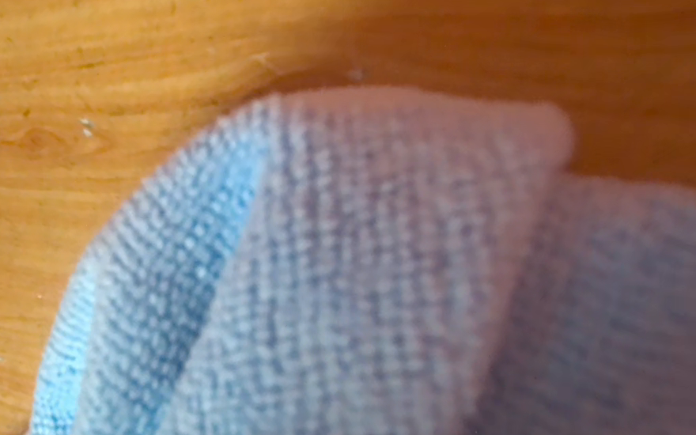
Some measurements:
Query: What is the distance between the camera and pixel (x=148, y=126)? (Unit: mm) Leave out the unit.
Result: 106
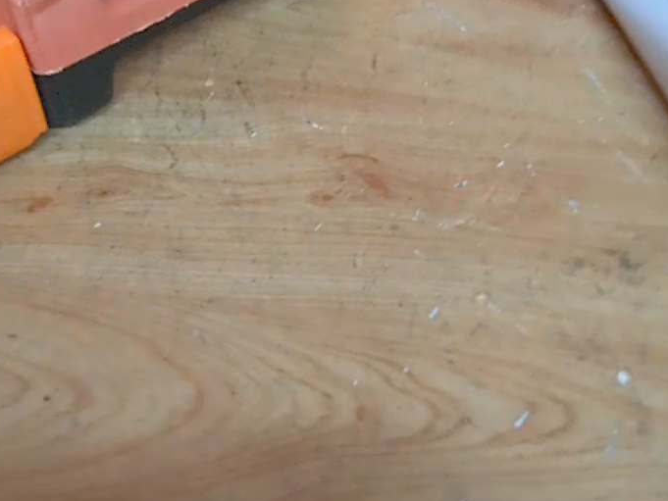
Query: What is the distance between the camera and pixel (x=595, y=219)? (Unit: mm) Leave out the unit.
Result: 230
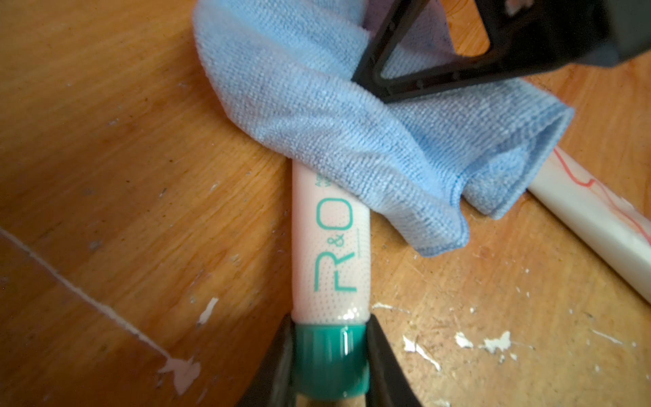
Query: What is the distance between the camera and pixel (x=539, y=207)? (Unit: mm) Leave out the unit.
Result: 150
